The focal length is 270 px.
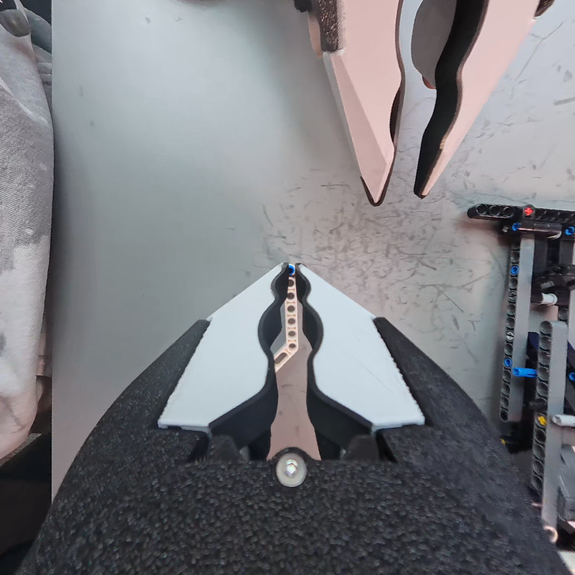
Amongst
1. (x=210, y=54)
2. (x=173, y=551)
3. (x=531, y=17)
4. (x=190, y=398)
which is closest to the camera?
(x=173, y=551)

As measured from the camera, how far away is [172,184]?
16.9 centimetres

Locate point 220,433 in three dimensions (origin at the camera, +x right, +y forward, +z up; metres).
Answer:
(-0.015, 0.063, -0.034)

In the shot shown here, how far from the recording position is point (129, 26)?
0.161 metres

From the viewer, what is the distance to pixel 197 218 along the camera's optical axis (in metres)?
0.171

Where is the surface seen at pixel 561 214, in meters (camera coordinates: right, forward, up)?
(0.161, 0.156, 0.043)

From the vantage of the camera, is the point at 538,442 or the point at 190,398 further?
the point at 538,442

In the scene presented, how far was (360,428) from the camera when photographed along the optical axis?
6.3cm

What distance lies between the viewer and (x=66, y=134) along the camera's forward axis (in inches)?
6.58

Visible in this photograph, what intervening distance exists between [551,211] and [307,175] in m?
0.143

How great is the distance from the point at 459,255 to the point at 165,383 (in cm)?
17.8

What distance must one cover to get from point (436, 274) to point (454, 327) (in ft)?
0.122

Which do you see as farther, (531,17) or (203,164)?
(203,164)

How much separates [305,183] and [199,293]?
95 mm

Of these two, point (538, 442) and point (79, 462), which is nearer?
point (79, 462)

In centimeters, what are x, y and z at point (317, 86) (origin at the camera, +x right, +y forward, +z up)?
(1.8, 16.3, 11.8)

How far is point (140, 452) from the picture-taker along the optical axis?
58 millimetres

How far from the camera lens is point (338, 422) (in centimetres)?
6.8

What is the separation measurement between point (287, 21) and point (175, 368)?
195 mm

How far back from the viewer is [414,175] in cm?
16.6

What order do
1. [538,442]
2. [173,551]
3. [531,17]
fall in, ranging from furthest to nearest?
[538,442]
[531,17]
[173,551]

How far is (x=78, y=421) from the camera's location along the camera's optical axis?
0.603 feet

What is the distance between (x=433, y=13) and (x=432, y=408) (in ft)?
0.500
